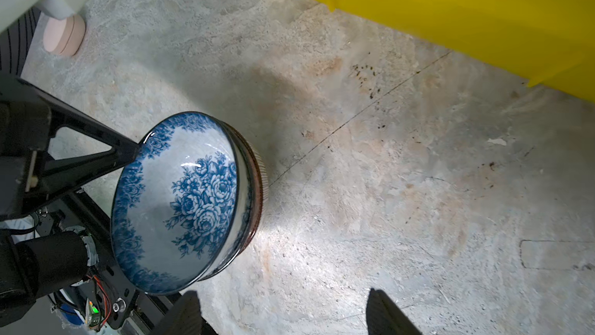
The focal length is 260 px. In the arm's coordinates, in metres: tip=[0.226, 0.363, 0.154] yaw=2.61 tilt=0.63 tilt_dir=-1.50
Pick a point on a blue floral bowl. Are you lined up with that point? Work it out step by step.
Blue floral bowl: pixel (187, 195)
Where the gripper would land if it went straight down: (342, 223)
Gap right in the picture ~ -0.125 m
Gap up in the picture ~ 0.023 m
Picture right, in the arm's axes = (cos(yaw), sin(yaw)) = (cos(2.61), sin(2.61)) = (-0.862, 0.507)
Picture up, in the arm's axes = (-sin(yaw), cos(yaw)) = (-0.507, -0.862)
Move = gap right * picture right + gap up * picture up = -0.125 * (-0.862, 0.507) + 0.023 * (-0.507, -0.862) = (0.096, -0.083) m
New position = tip + move = (0.226, 0.363) + (0.096, -0.083) = (0.322, 0.280) m
Distance to move = sqrt(0.096**2 + (-0.083)**2) = 0.127 m
Lined up (within 0.02 m)? 0.127 >= 0.02, so no
